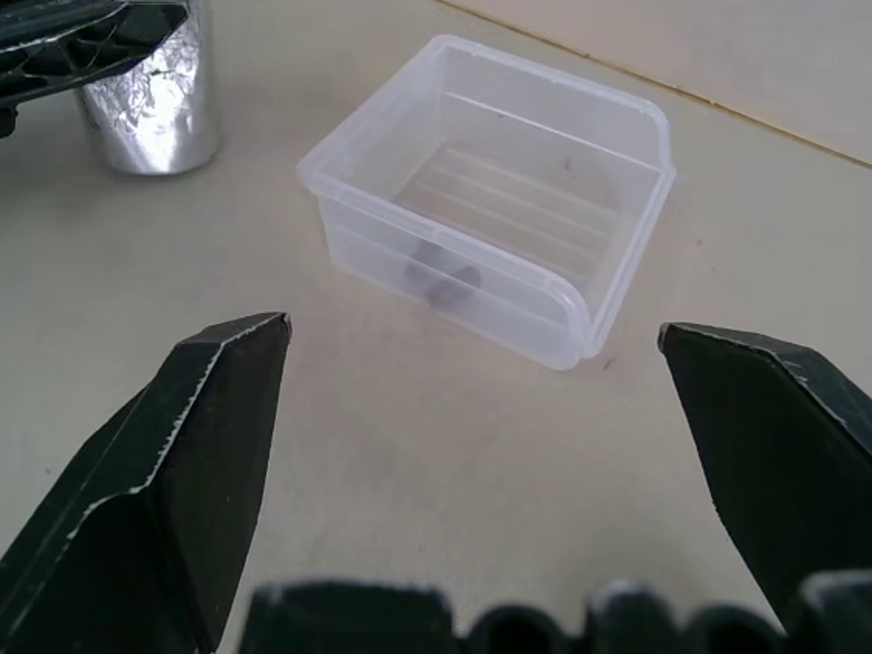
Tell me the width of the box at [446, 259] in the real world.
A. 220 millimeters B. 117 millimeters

B. 117 millimeters

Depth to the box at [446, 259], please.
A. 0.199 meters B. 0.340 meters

A. 0.199 meters

